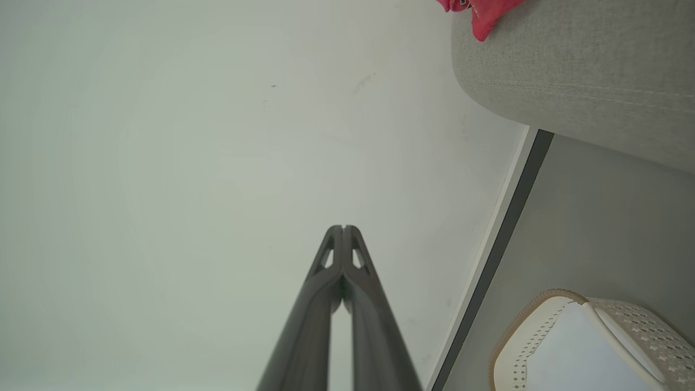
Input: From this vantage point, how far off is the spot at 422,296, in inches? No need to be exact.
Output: 29 in
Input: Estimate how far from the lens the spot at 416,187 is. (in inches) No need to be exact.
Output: 24 in
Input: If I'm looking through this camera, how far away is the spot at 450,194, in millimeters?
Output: 613 mm
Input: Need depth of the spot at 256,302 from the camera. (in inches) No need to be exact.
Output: 28 in
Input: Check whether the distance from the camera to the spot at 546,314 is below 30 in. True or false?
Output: true
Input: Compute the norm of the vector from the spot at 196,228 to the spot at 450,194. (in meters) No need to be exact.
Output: 0.60 m
